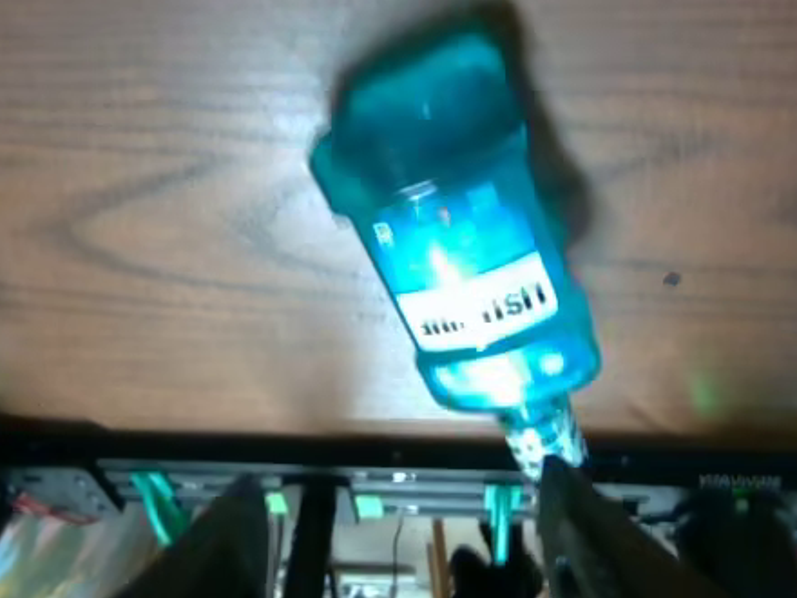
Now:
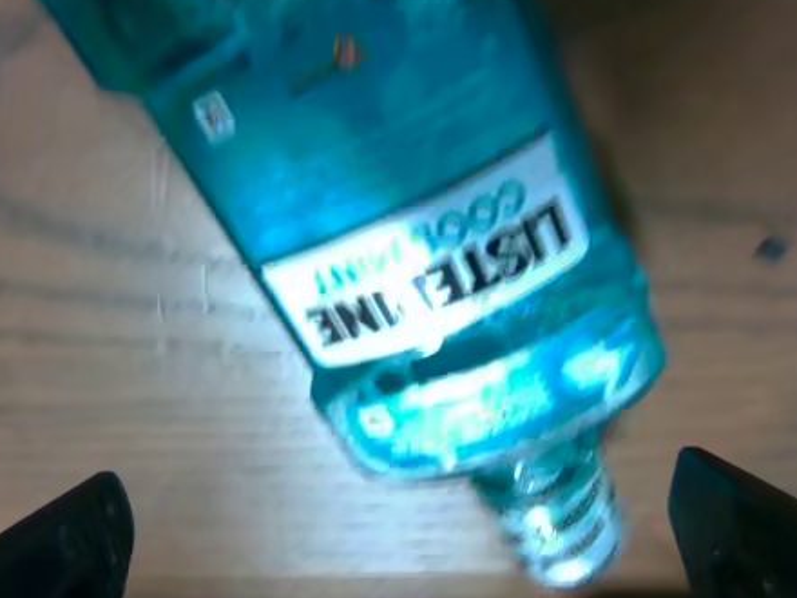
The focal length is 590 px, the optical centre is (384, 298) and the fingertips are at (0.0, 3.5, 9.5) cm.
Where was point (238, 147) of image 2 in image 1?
[391, 244]
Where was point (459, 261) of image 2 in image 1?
[489, 304]
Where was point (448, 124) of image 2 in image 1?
[486, 245]
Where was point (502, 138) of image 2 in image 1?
[513, 252]
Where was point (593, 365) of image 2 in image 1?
[555, 363]
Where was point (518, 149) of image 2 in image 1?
[521, 257]
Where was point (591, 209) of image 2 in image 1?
[559, 283]
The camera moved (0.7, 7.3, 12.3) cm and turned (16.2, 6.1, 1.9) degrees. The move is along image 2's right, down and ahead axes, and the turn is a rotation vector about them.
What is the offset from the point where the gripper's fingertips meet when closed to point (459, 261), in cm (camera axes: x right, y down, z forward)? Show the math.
In image 1: (489, 304)
Lens distortion: small
Corrected for the turn = (489, 304) rotated by (-16.2, -6.1, -1.9) degrees = (431, 472)
Parallax in y = 472 - 261 = 211 px
Pixels from centre = 472 - 298 = 174 px
Depth = (focal length * move down - pixels from centre * move ahead) / parallax = (590 * 7.3 - 174 * 12.3) / 211 = (4307 - 2140.2) / 211 = 2166.8 / 211 = 10.3 cm
Right of the camera = (x - centre x) * depth / focal length = (459 - 384) * 10.3 / 590 = 1.3 cm
Down from the camera = (y - centre y) * depth / focal length = (261 - 298) * 10.3 / 590 = -0.6 cm
Offset = (right, down, depth) - fingertips = (1.3, -0.6, 10.3) - (0.0, 3.5, 9.5) = (1.3, -4.1, 0.8) cm
If I closed now, would that point be between the fingertips? no
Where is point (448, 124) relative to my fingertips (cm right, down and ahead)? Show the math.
In image 1: (486, 245)
Lens distortion: small
Corrected for the turn = (486, 245) rotated by (-16.2, -6.1, -1.9) degrees = (424, 411)
Parallax in y = 411 - 124 = 287 px
Pixels from centre = 411 - 298 = 113 px
Depth = (focal length * move down - pixels from centre * move ahead) / parallax = (590 * 7.3 - 113 * 12.3) / 287 = (4307 - 1389.9) / 287 = 2917.1 / 287 = 10.2 cm
Right of the camera = (x - centre x) * depth / focal length = (448 - 384) * 10.2 / 590 = 1.1 cm
Down from the camera = (y - centre y) * depth / focal length = (124 - 298) * 10.2 / 590 = -3.0 cm
Offset = (right, down, depth) - fingertips = (1.1, -3.0, 10.2) - (0.0, 3.5, 9.5) = (1.1, -6.5, 0.7) cm
If I closed now, would that point be between the fingertips? no
